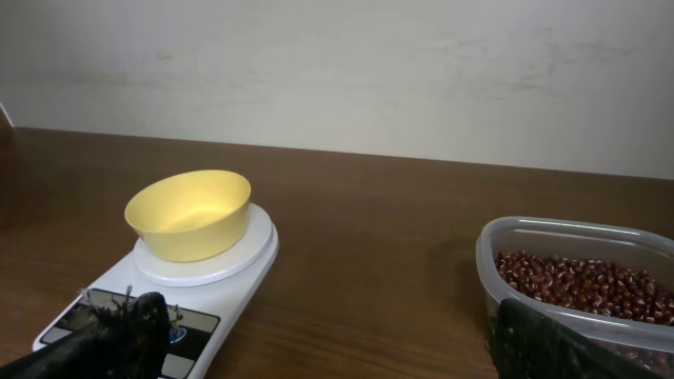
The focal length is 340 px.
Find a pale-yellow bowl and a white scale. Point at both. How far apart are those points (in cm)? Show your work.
Pale-yellow bowl: pixel (185, 214), depth ≈ 38.8 cm
White scale: pixel (200, 284), depth ≈ 31.4 cm
Gap in the image plane ≈ 7.5 cm
Depth gap = 38.8 − 31.4 = 7.4 cm
Distance = √(gap in the image plane² + depth gap²) = √(7.5² + 7.4²) = 10.5 cm
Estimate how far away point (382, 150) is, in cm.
63.1
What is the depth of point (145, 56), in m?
0.668
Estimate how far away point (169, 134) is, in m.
0.751
